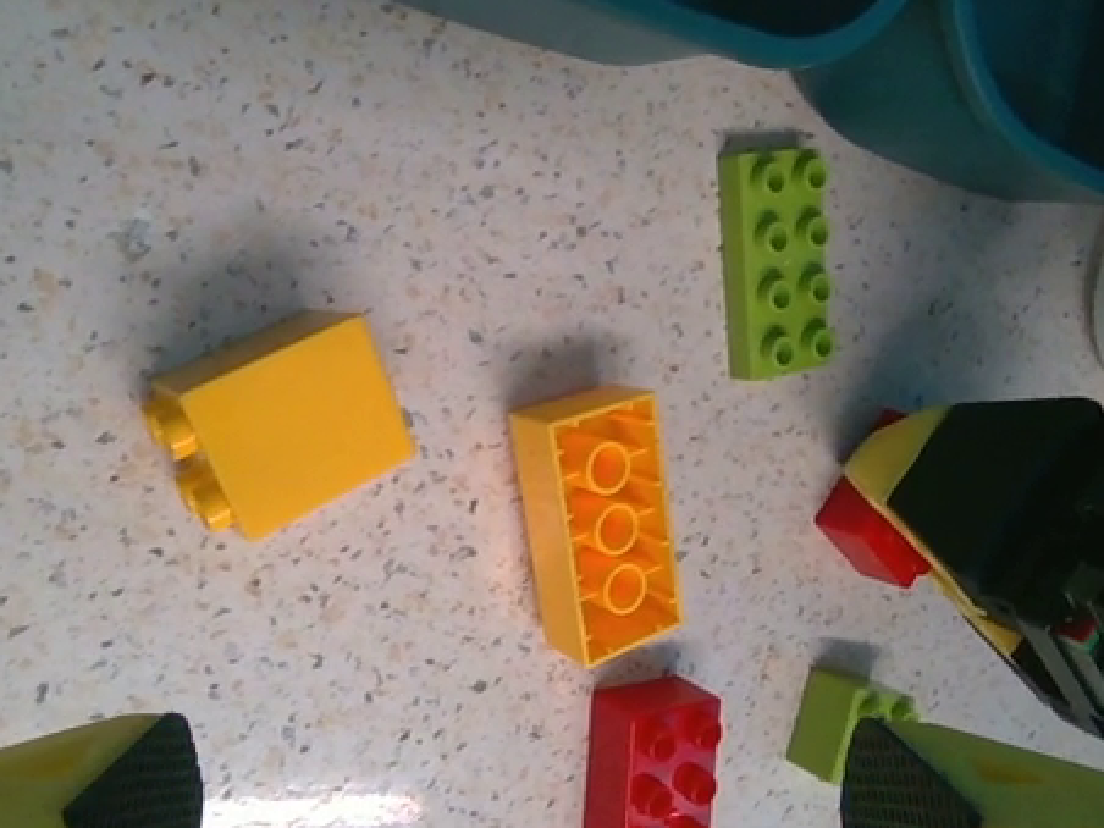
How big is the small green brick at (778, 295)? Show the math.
Physical size ≈ 6.1 cm
Opposite edges: (772, 152), (782, 374)
Size in pixels = √((782 - 772)² + (374 - 152)²) = 222 px
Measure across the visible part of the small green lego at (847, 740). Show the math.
Physical size ≈ 3.3 cm
Opposite edges: (831, 783), (870, 682)
Size in pixels = √((870 - 831)² + (783 - 682)²) = 108 px
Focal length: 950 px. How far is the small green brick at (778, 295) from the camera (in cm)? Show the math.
Distance = focal length × physical size / size in pixels = 950 × 6.1 / 222 = 26.1 cm
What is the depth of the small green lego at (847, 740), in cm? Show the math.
Distance = focal length × physical size / size in pixels = 950 × 3.3 / 108 = 29.0 cm
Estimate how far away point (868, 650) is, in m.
0.325
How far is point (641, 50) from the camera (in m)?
0.195
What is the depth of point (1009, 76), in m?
0.320
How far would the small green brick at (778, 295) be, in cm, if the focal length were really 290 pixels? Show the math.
Distance = focal length × physical size / size in pixels = 290 × 6.1 / 222 = 8.0 cm
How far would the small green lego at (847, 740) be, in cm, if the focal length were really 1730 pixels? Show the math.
Distance = focal length × physical size / size in pixels = 1730 × 3.3 / 108 = 52.9 cm
